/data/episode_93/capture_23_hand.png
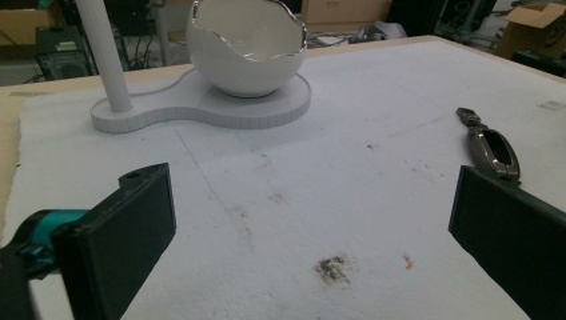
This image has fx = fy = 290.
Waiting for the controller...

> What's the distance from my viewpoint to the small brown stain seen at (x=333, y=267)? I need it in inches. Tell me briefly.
7.6 inches from the camera.
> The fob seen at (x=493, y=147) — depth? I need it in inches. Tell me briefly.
About 11.9 inches from the camera.
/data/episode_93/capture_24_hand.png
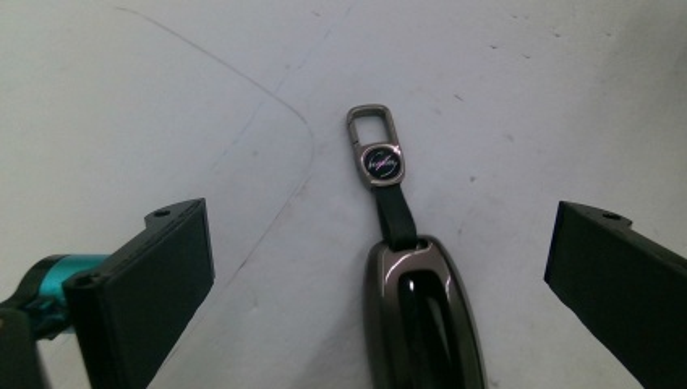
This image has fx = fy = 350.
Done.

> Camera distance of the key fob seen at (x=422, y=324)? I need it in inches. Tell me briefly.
Maybe 4.9 inches.
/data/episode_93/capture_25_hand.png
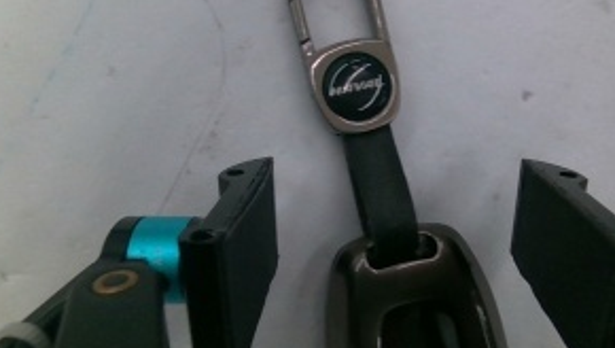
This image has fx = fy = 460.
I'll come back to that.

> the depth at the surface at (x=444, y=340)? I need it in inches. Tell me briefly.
Approximately 3.7 inches.
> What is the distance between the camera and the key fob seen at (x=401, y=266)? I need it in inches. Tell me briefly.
It's roughly 3.8 inches from the lens.
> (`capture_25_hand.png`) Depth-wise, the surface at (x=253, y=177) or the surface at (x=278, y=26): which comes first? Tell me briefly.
It's the surface at (x=253, y=177).
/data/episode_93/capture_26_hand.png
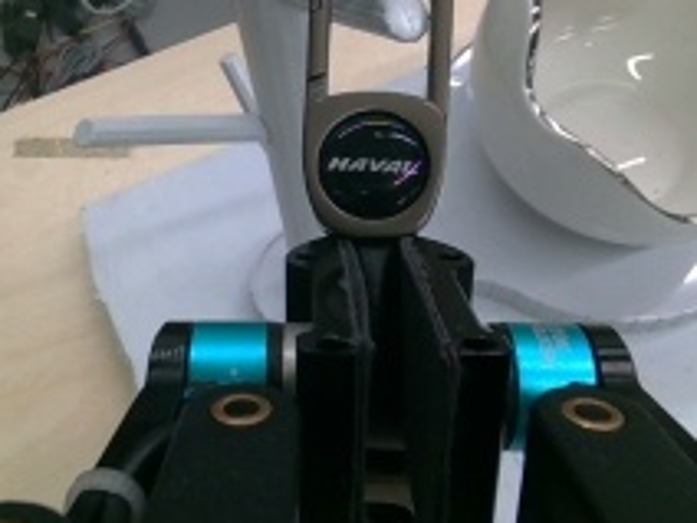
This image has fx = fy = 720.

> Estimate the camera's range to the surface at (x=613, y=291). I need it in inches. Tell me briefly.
That's 12.2 inches.
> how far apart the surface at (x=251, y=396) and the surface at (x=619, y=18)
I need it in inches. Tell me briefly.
~11.9 inches
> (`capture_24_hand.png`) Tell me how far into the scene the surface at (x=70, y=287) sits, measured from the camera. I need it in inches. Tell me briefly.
The depth is 2.1 inches.
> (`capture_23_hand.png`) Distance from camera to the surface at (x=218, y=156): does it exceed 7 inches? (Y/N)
Y
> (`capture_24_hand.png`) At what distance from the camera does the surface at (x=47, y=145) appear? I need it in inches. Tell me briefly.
5.9 inches.
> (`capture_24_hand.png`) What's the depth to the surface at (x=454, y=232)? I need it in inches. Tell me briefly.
6.2 inches or so.
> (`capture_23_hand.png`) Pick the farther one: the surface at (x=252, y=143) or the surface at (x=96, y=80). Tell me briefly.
That would be the surface at (x=96, y=80).
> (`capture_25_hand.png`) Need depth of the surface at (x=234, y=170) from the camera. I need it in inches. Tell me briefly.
That's 3.9 inches.
